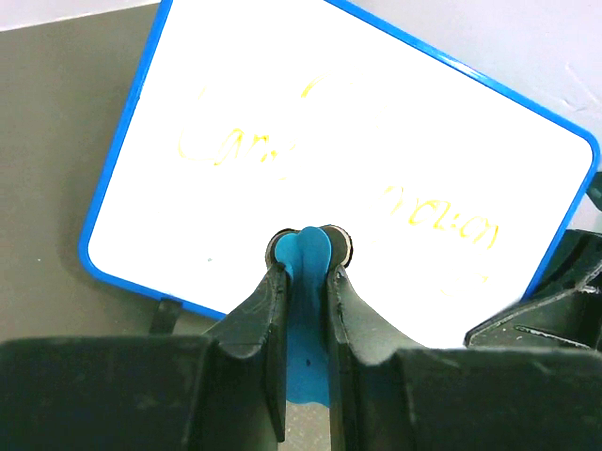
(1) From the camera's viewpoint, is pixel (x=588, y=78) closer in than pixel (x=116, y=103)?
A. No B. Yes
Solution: A.
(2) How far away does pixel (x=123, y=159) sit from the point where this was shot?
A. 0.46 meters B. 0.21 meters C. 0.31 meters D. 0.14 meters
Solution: B.
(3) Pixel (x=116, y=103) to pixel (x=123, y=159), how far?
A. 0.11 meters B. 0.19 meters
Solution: A.
